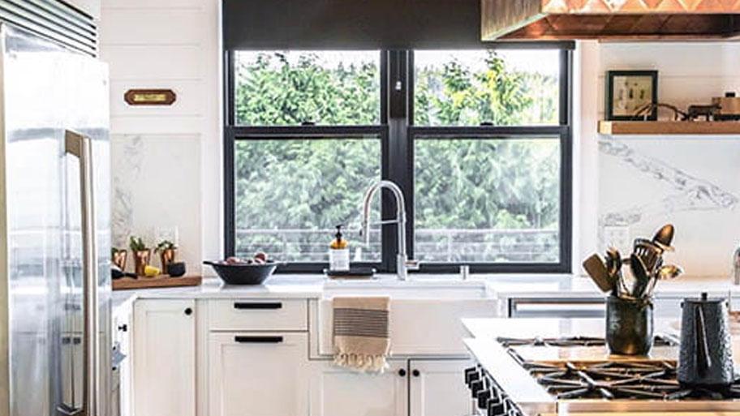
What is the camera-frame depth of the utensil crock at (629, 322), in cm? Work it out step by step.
Edges: (629, 299), (629, 356)
True size parallel to the image plane ≈ 16.8 cm
Apparent size = 356 - 299 = 57 px
Focal length ≈ 1000 px
Depth = focal length × true size / apparent size = 1000 × 16.8 / 57 = 294.7 cm
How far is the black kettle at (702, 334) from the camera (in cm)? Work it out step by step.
Edges: (706, 293), (706, 387)
True size parallel to the image plane ≈ 23.3 cm
Apparent size = 387 - 293 = 94 px
Depth = focal length × true size / apparent size = 1000 × 23.3 / 94 = 247.9 cm
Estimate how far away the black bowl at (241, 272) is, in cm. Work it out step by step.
Edges: (203, 263), (278, 265)
True size parallel to the image plane ≈ 36.7 cm
Apparent size = √((278 - 203)² + (265 - 263)²) = 75 px
Depth = focal length × true size / apparent size = 1000 × 36.7 / 75 = 489.3 cm
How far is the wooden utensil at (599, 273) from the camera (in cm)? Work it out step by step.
Edges: (588, 257), (610, 291)
True size parallel to the image plane ≈ 12.3 cm
Apparent size = √((610 - 588)² + (291 - 257)²) = 40 px
Depth = focal length × true size / apparent size = 1000 × 12.3 / 40 = 307.5 cm
